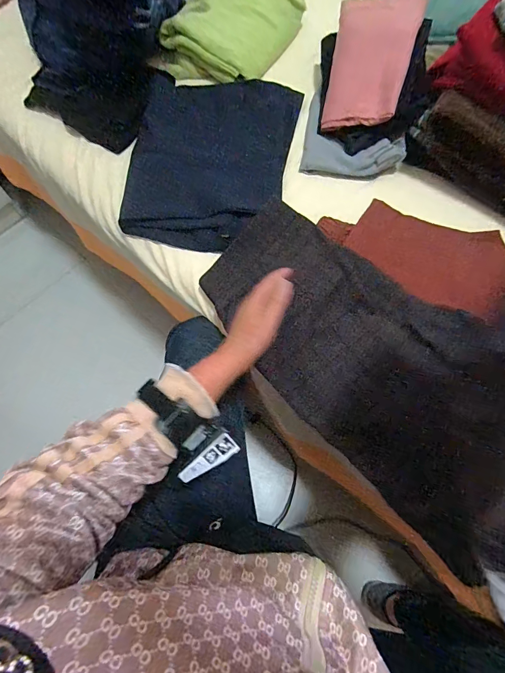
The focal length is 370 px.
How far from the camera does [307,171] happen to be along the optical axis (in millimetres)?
569

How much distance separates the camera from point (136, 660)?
164 millimetres

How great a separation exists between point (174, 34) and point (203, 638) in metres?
0.803

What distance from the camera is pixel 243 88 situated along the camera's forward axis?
618mm

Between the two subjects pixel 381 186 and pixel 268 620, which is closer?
pixel 268 620

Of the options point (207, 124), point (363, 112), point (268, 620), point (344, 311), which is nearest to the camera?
point (268, 620)

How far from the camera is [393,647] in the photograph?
65.6 centimetres

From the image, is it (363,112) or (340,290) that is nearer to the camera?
(340,290)

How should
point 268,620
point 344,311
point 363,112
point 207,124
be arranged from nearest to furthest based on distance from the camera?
point 268,620
point 344,311
point 363,112
point 207,124

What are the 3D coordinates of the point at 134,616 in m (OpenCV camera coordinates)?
(-0.060, 0.141, 0.184)

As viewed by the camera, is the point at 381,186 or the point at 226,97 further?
the point at 226,97

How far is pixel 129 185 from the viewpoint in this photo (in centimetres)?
56.5

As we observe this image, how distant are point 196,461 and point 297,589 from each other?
13.7cm

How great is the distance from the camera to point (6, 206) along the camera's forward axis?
107.3 cm

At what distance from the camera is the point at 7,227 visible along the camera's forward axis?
1092 mm

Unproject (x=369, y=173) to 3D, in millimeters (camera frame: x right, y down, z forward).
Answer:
(174, -243, 545)

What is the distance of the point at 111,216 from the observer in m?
0.581

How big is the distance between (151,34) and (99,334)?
2.454 feet

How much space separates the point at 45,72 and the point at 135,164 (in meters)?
0.248

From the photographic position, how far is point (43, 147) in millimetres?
613

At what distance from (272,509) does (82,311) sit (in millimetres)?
737

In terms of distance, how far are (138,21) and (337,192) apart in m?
0.403

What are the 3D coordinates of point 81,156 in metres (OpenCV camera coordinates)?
(-0.279, -0.295, 0.597)
